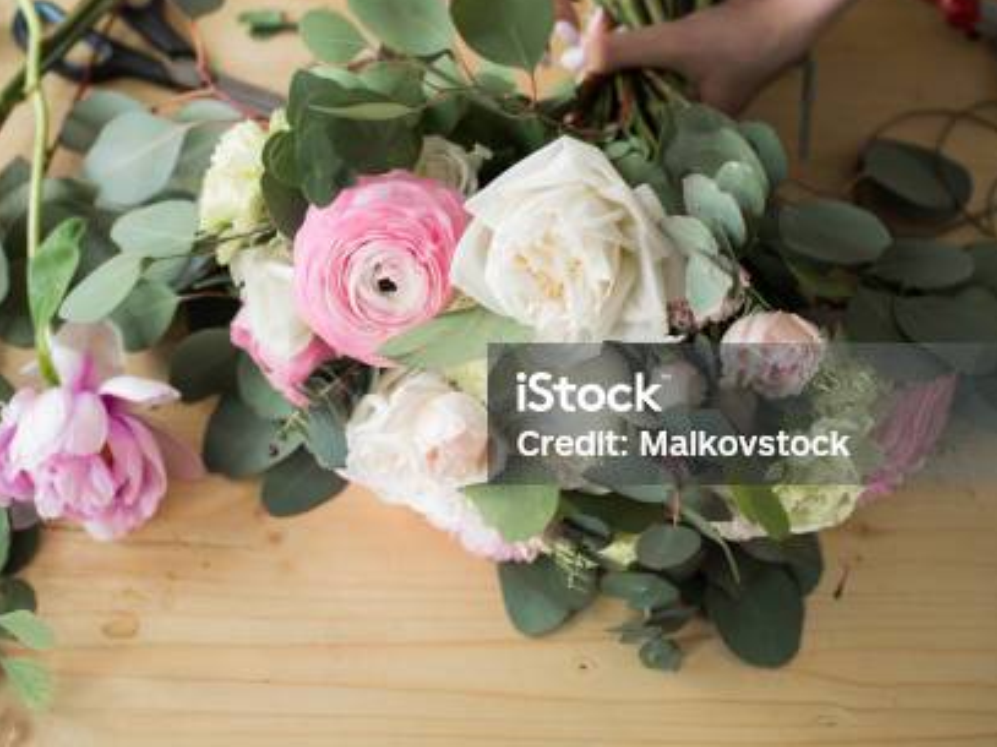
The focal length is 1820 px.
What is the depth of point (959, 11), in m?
1.063
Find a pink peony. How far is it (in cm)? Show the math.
Location: (79, 442)
Opposite edges: (8, 505), (140, 378)
Apparent size = sqrt((140 - 8)^2 + (505 - 378)^2) = 183 px
Physical size ≈ 8.3 cm
Distance from the camera = focal length * physical size / apparent size = 1820 * 8.3 / 183 = 82.5 cm
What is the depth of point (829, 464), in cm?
78.8
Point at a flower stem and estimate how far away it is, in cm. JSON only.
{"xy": [35, 104], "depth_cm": 100.5}
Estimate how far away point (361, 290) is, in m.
0.760
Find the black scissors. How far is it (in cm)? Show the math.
Location: (135, 60)
Opposite edges: (15, 13), (282, 99)
Apparent size = sqrt((282 - 15)^2 + (99 - 13)^2) = 281 px
Physical size ≈ 15.9 cm
Distance from the camera = focal length * physical size / apparent size = 1820 * 15.9 / 281 = 103.0 cm
